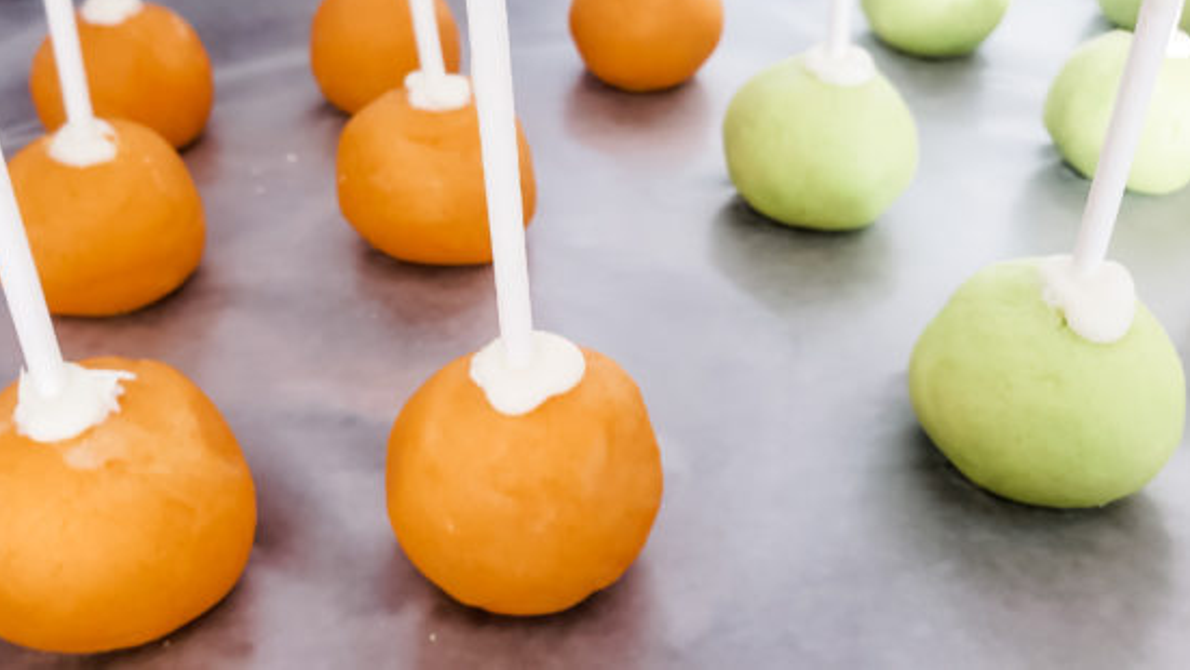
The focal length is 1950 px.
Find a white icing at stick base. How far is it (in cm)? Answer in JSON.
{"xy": [68, 403], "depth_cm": 25.2}
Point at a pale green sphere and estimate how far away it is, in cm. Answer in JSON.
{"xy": [1044, 394], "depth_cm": 26.9}
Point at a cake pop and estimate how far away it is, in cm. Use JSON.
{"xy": [1169, 117], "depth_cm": 34.1}
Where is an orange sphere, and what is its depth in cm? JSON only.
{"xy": [98, 519], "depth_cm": 25.1}
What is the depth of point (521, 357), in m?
0.252
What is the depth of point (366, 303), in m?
0.334
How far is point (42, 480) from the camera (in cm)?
25.0
